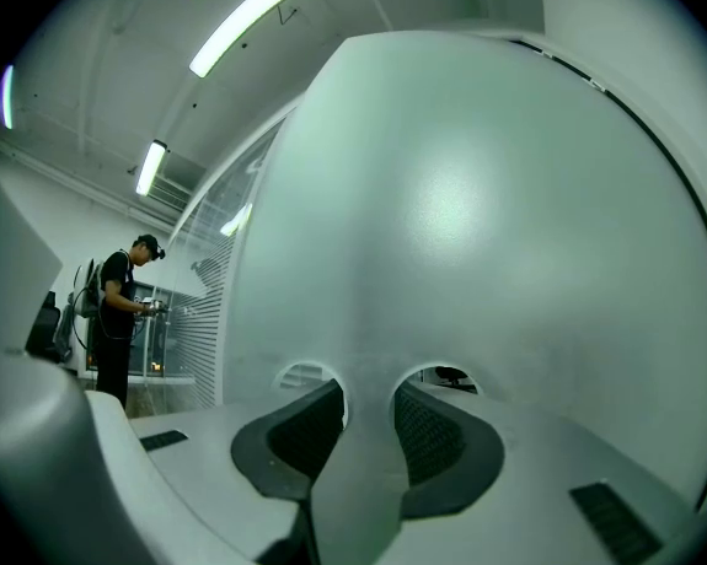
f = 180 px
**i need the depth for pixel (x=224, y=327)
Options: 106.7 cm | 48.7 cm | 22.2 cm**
48.7 cm

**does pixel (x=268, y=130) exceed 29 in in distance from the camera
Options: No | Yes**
Yes

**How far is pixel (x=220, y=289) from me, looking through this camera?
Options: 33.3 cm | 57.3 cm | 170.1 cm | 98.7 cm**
57.3 cm

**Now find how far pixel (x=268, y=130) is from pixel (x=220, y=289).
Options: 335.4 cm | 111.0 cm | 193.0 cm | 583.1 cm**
111.0 cm

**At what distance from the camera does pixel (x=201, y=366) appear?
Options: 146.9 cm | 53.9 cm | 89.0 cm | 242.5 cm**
53.9 cm

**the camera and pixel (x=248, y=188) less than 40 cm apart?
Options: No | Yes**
No

